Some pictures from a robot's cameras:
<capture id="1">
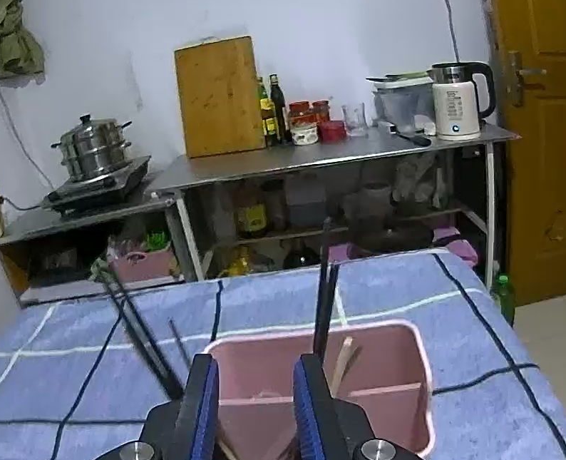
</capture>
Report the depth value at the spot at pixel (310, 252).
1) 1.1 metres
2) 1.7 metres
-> 2
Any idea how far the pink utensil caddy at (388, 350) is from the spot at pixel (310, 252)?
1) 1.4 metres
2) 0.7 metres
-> 1
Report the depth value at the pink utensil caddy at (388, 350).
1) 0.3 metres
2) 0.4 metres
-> 1
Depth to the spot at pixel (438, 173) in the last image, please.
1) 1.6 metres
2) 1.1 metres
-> 1
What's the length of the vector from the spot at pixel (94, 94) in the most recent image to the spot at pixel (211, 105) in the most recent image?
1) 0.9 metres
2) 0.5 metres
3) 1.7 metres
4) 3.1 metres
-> 2
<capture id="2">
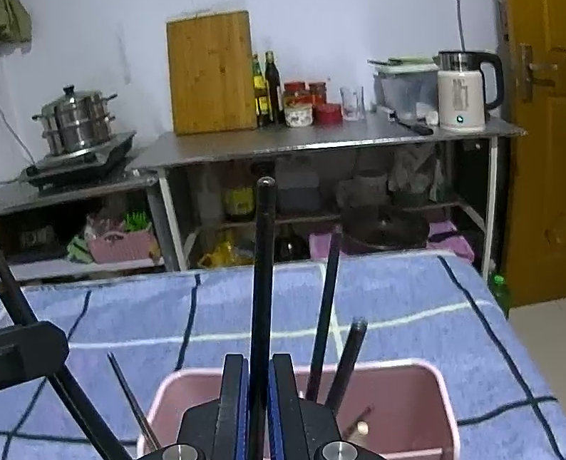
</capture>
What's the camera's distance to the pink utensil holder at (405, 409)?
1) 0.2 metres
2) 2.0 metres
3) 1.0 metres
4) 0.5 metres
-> 1
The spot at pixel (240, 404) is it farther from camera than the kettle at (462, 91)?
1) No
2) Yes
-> 1
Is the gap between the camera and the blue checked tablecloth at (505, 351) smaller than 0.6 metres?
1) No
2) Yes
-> 2
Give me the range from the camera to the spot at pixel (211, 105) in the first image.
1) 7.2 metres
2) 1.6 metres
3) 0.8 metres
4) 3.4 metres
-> 2
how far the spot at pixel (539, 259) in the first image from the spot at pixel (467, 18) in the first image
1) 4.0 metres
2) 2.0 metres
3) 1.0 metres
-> 3
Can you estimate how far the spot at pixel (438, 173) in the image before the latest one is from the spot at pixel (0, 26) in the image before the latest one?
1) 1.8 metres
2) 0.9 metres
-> 1
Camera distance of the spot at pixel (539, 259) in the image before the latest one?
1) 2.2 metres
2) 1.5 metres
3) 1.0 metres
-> 2
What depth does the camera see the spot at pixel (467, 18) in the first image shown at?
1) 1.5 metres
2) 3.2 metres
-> 1
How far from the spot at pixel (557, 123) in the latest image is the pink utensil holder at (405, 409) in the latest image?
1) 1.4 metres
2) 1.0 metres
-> 1
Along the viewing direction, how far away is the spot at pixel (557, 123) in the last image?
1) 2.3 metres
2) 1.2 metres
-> 2
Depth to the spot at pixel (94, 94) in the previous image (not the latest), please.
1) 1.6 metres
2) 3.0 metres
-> 1
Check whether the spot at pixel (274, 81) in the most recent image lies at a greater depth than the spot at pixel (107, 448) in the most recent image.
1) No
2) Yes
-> 2
